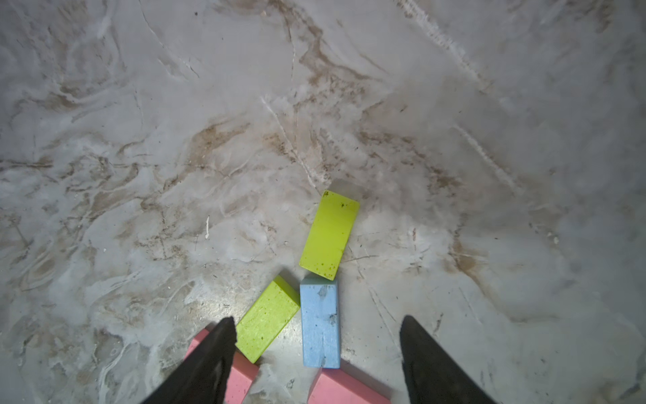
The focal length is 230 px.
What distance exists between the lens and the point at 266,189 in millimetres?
197

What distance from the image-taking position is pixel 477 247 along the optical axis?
173 millimetres

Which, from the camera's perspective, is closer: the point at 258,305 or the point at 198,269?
the point at 258,305

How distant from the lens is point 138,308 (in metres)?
0.21

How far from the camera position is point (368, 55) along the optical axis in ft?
0.60

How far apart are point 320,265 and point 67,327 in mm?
268

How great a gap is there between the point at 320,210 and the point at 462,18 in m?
0.17

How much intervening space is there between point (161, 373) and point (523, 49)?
15.59 inches

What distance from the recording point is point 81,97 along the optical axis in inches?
8.75

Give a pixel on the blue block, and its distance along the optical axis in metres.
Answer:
(320, 325), 0.176 metres

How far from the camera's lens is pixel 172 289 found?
21.0 centimetres

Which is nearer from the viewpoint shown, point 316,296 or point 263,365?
point 316,296

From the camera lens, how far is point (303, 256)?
17.9 cm

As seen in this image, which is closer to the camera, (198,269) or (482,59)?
(482,59)

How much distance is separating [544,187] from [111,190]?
0.37 m

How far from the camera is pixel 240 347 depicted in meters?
0.19

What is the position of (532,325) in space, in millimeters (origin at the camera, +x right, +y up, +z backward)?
(159, -87, -168)

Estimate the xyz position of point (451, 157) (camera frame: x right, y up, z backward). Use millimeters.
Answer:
(103, 31, -176)
